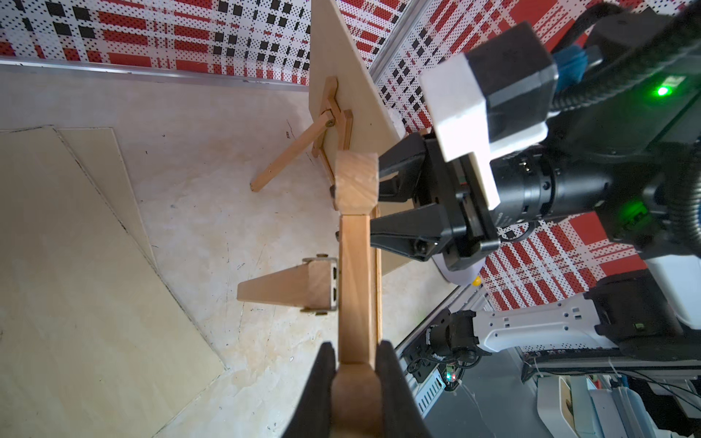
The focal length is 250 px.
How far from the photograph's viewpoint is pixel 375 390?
2.68 inches

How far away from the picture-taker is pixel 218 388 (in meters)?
0.368

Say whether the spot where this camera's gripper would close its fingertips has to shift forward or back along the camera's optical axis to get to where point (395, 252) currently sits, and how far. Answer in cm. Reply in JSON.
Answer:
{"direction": "forward", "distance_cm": 9.7}

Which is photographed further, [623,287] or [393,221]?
[623,287]

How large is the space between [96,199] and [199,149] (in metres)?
0.182

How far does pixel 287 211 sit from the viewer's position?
0.553 metres

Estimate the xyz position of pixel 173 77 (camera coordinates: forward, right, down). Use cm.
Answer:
(54.9, -40.5, -29.1)

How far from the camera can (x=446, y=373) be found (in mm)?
566

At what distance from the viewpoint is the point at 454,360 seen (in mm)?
524

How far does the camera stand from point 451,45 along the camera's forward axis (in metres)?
0.704

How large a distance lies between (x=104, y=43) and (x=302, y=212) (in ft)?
1.614

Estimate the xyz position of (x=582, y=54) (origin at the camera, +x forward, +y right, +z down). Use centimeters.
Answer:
(9.9, 9.2, -6.1)

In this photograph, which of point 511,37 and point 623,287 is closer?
point 511,37

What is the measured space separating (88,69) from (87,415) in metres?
0.548

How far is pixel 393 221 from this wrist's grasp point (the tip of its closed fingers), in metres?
0.091

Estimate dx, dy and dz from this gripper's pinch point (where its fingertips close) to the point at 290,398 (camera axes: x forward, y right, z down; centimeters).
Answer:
(31.6, -10.6, 23.4)

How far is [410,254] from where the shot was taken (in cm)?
19.5

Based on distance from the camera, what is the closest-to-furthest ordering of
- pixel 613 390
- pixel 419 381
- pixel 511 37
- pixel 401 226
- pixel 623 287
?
pixel 511 37 → pixel 401 226 → pixel 623 287 → pixel 419 381 → pixel 613 390

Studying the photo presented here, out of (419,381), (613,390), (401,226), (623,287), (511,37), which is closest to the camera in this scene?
(511,37)

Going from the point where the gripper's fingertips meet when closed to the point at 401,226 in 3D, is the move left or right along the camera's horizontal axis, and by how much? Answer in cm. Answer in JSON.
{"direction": "right", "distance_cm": 3.2}

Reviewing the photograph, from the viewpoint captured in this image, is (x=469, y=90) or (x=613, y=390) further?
(x=613, y=390)

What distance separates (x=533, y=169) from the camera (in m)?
0.172

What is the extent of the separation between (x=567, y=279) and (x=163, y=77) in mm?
1072

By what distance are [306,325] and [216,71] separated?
63.4 cm

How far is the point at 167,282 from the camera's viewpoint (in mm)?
390

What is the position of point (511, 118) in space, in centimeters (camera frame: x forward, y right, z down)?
(9.7, 6.2, -3.6)

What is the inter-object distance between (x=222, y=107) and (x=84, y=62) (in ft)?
0.790
